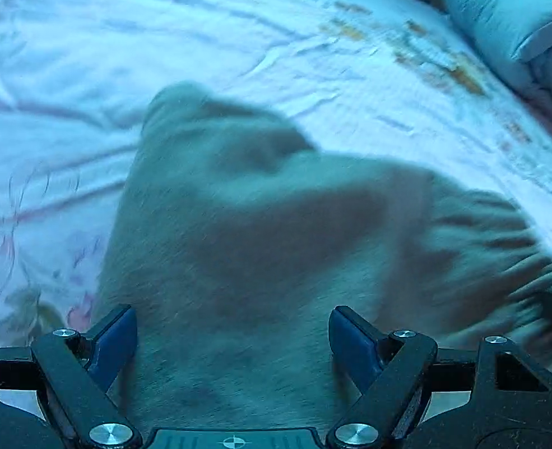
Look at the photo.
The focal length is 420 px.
Question: How far back from the lens is the pants at (290, 251)?
Answer: 157 millimeters

Question: Where along the depth axis is the spot at (534, 119), counting from the camera?
Answer: 818 millimeters

Question: camera to the spot at (89, 425) distance pls
Answer: 60 millimeters

